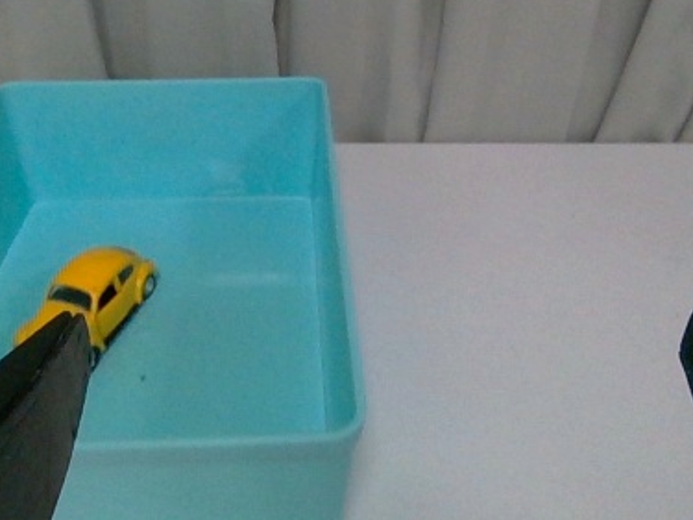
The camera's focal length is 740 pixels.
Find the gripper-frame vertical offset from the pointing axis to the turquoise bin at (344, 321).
5.7 inches down.
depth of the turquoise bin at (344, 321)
12.4 inches.
